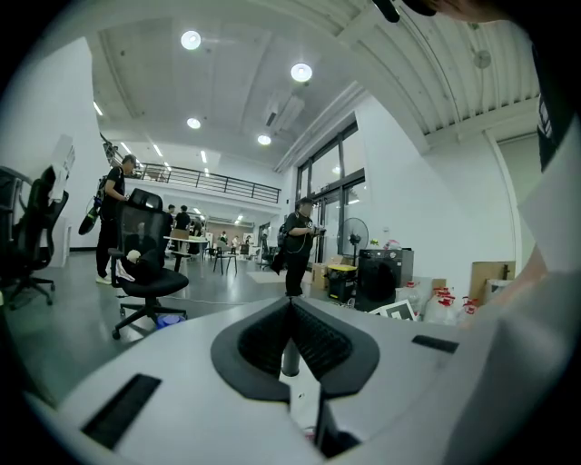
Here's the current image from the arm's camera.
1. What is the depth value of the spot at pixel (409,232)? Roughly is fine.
1.81 m.
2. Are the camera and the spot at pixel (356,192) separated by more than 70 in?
Yes.
